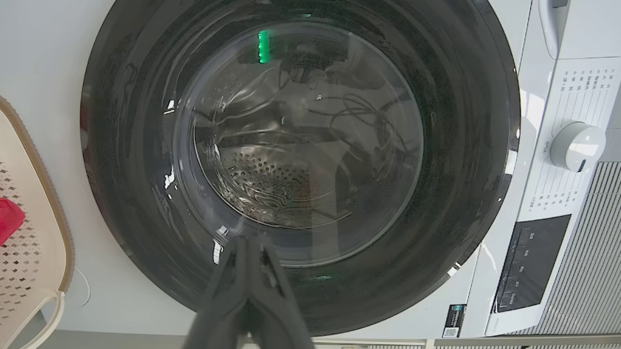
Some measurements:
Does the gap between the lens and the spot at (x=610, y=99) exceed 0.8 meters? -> Nope
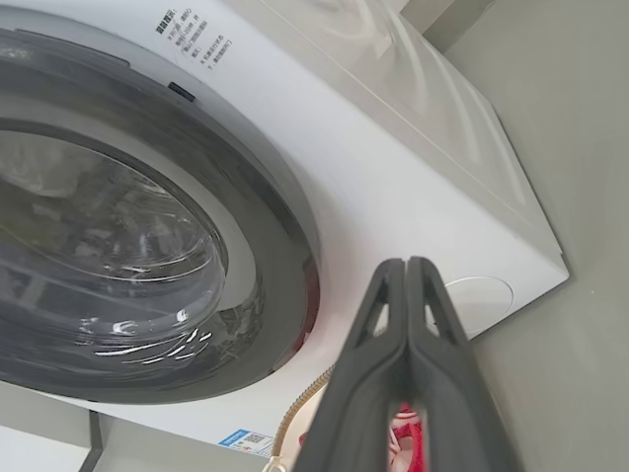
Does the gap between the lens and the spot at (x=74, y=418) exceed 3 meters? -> Nope
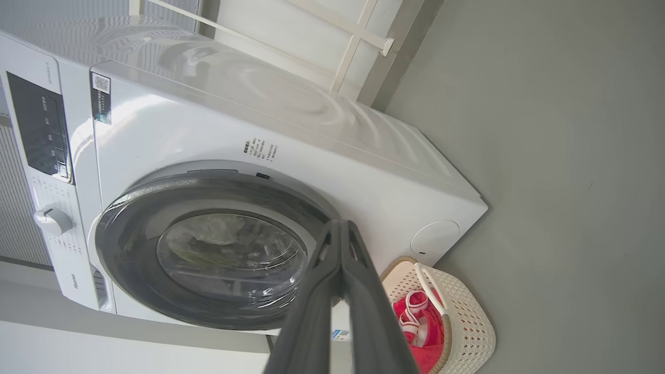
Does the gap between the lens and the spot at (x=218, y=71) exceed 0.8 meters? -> Nope
